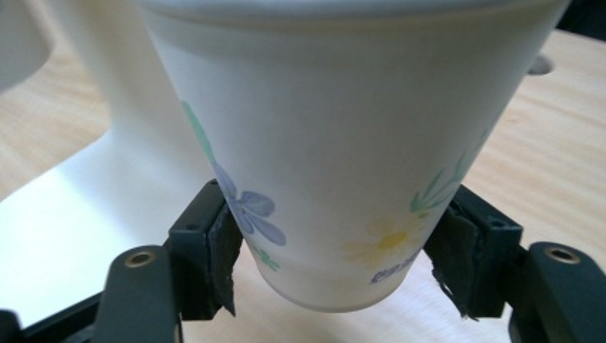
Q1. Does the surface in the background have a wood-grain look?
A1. Yes, it has a light wood-grain look.

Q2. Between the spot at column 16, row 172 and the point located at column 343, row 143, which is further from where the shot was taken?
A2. The spot at column 16, row 172.

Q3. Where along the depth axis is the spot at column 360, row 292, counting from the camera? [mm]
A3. 77 mm.

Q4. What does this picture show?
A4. A white cup printed with purple and yellow flowers is positioned between two black gripper fingers above a light wood-grain surface.

